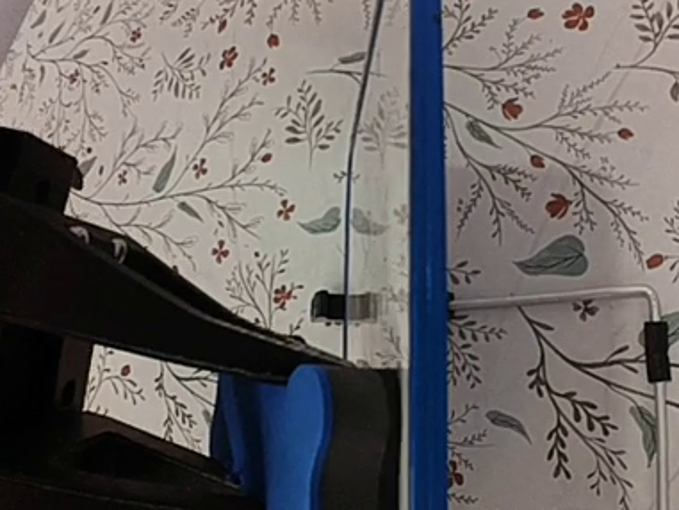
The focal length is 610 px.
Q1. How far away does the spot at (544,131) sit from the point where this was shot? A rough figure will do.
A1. about 28 centimetres

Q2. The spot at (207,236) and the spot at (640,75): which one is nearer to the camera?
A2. the spot at (640,75)

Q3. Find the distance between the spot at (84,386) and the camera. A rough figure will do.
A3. about 16 centimetres

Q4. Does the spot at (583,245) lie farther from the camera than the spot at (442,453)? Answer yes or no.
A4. yes

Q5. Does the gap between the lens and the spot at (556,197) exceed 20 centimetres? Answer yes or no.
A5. yes

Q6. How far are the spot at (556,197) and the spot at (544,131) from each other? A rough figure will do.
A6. about 3 centimetres

